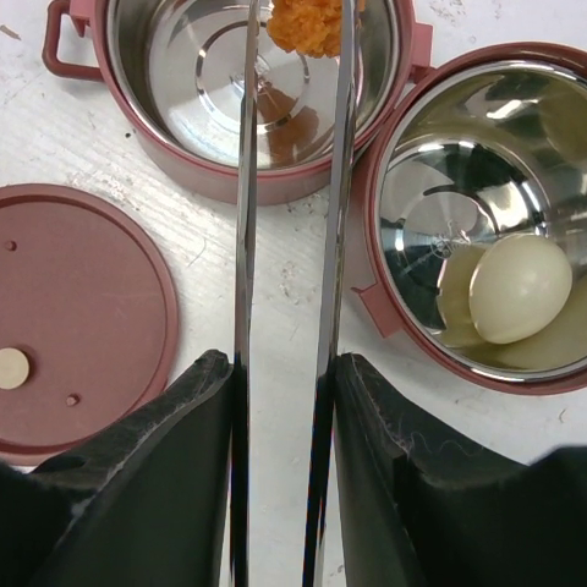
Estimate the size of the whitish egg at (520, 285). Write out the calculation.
Physical span ~ 5.4 cm
Opposite edges: (520, 235), (520, 339)
Span in the image = 339 - 235 = 104 px
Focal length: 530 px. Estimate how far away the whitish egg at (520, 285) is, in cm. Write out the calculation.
Distance from the camera = focal length * physical span / span in the image = 530 * 5.4 / 104 = 27.5 cm
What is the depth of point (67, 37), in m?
0.29
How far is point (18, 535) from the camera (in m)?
0.04
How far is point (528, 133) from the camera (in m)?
0.26
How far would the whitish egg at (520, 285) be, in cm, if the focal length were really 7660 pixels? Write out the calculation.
Distance from the camera = focal length * physical span / span in the image = 7660 * 5.4 / 104 = 397.7 cm
